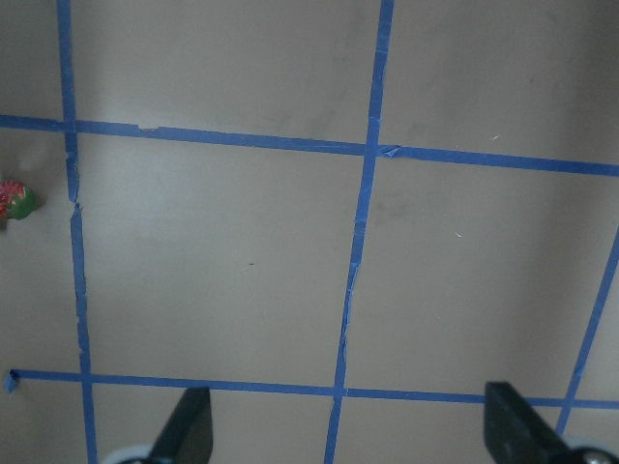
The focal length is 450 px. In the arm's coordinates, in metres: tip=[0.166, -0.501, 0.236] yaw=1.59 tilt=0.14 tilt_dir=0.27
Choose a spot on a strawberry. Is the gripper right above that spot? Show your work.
Strawberry: at (17, 202)
Where the gripper would land: (316, 234)
Error right in the image ~ -0.234 m
Error up in the image ~ 0.042 m
Image right, in the arm's axes = (cos(yaw), sin(yaw)) = (cos(1.59), sin(1.59)) = (-0.019, 1.000)
Image up, in the arm's axes = (-sin(yaw), cos(yaw)) = (-1.000, -0.019)
Move = error right * image right + error up * image up = -0.234 * (-0.019, 1.000) + 0.042 * (-1.000, -0.019) = (-0.038, -0.235) m
Target = tip + move = (0.166, -0.501) + (-0.038, -0.235) = (0.128, -0.736) m
Distance to move = sqrt((-0.038)**2 + (-0.235)**2) = 0.238 m
Lined up (within 0.02 m)? 0.238 >= 0.02, so no
